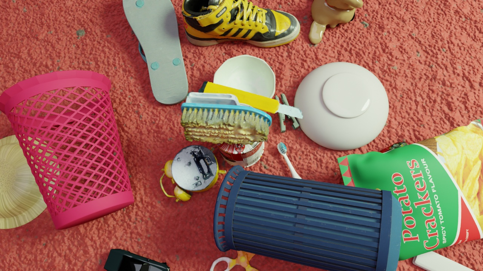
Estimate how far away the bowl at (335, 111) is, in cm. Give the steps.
Opposite edges: (294, 105), (389, 105)
Physical size parallel to the image plane: about 17.6 cm
Apparent size = 389 - 294 = 95 px
Focal length: about 350 px
Distance from the camera = focal length * physical size / apparent size = 350 * 17.6 / 95 = 64.8 cm
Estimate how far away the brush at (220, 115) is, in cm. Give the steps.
Opposite edges: (181, 117), (271, 121)
Physical size parallel to the image plane: about 13.8 cm
Apparent size = sqrt((271 - 181)^2 + (121 - 117)^2) = 90 px
Distance from the camera = focal length * physical size / apparent size = 350 * 13.8 / 90 = 53.7 cm
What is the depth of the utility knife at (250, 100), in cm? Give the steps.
Opposite edges: (201, 86), (302, 115)
Physical size parallel to the image plane: about 18.6 cm
Apparent size = sqrt((302 - 201)^2 + (115 - 86)^2) = 105 px
Distance from the camera = focal length * physical size / apparent size = 350 * 18.6 / 105 = 62.0 cm
